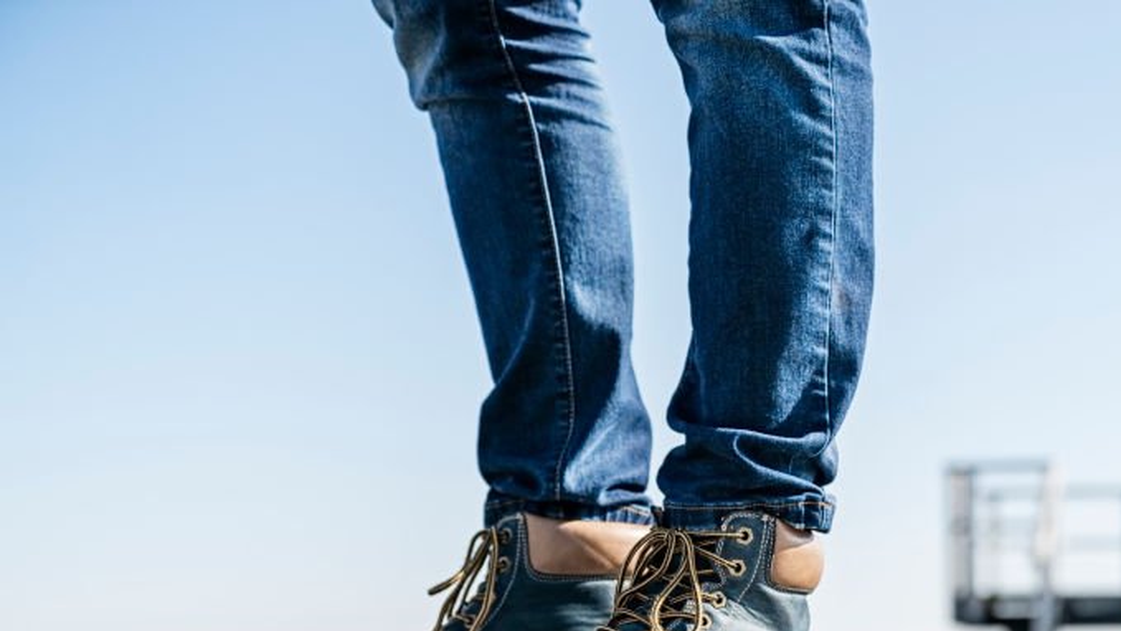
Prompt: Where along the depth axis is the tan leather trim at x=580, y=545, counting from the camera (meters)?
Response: 1.87 m.

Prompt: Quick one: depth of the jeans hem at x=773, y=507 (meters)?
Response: 1.78 m.

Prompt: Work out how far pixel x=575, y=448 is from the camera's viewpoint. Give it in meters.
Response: 1.86 m.

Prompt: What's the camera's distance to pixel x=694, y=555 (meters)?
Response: 1.75 m.

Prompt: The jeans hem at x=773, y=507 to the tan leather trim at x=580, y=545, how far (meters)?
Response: 0.18 m.

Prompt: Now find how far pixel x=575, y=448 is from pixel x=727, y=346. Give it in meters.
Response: 0.18 m.

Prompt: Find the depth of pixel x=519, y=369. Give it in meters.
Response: 1.87 m.

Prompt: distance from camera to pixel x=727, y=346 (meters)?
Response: 1.76 m.

